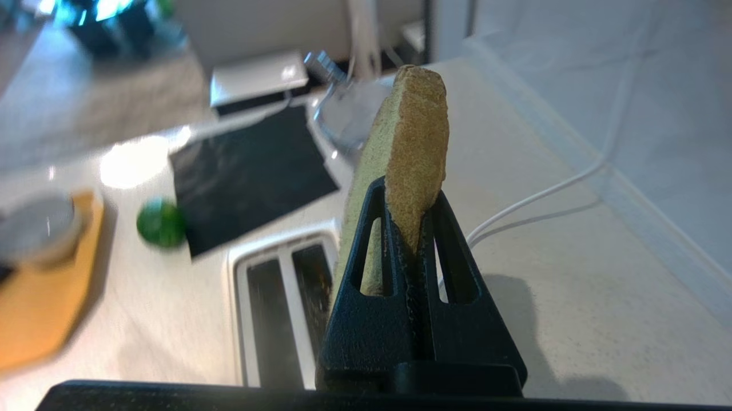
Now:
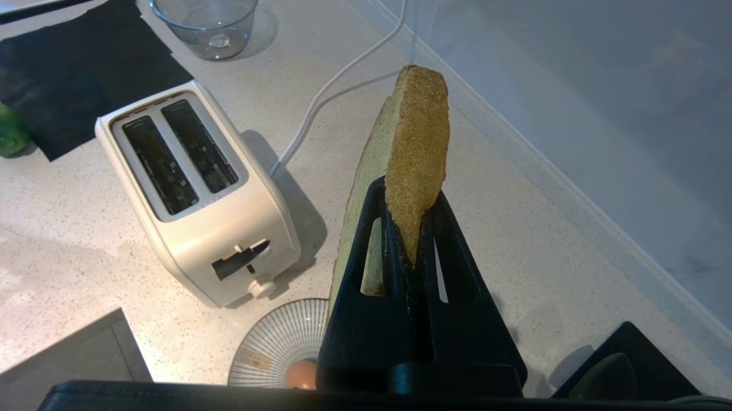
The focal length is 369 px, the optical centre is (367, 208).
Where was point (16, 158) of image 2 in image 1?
[167, 253]
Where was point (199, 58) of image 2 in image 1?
[350, 167]
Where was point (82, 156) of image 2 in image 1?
[218, 261]
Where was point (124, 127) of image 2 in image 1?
[249, 269]
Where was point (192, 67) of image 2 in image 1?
[342, 175]
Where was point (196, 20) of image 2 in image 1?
[354, 132]
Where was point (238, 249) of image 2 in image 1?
out of view
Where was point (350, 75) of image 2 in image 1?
[516, 205]
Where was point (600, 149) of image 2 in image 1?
out of view
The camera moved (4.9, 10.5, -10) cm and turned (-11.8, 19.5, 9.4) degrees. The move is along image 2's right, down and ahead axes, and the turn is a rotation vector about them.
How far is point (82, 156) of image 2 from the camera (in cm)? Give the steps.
In image 1: (218, 261)
Lens distortion: small
Without the rotation = (218, 261) rotated by (11.8, -19.5, -9.4) degrees = (53, 228)
Parallax in y = 228 − 156 = 72 px
Pixels from centre = 228 − 208 = 20 px
Depth = (focal length × move down − pixels from centre × move ahead) / parallax = (369 × 10.5 − 20 × (-10)) / 72 = (3874.5 − (-200)) / 72 = 4074.5 / 72 = 56.6 cm
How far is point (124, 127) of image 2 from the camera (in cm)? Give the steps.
In image 1: (249, 269)
Lens distortion: small
Without the rotation = (249, 269) rotated by (11.8, -19.5, -9.4) degrees = (99, 229)
Parallax in y = 229 − 127 = 102 px
Pixels from centre = 229 − 208 = 21 px
Depth = (focal length × move down − pixels from centre × move ahead) / parallax = (369 × 10.5 − 21 × (-10)) / 102 = (3874.5 − (-210)) / 102 = 4084.5 / 102 = 40.0 cm
